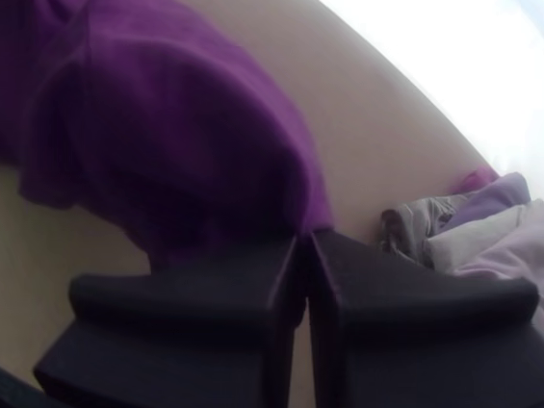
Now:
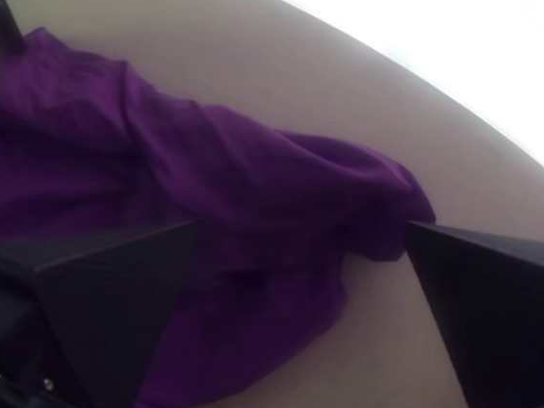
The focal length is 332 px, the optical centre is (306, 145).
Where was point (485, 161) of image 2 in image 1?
[375, 91]
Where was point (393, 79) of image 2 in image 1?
[294, 0]
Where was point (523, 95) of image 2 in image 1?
[436, 47]
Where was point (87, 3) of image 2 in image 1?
out of view
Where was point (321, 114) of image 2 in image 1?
[211, 21]
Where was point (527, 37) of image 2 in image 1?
out of view
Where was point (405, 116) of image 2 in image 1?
[298, 35]
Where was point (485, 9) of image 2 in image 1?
out of view
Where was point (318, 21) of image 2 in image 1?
out of view
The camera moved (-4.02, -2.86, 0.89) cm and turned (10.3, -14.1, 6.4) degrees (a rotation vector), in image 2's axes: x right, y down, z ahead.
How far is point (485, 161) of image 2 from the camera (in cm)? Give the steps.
Match in image 1: (375, 91)
Lens distortion: too large to triangulate
Depth by eye ≈ 33.6 cm
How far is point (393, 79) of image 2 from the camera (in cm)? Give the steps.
Match in image 1: (294, 0)
Lens distortion: too large to triangulate
Depth by eye ≈ 38.2 cm
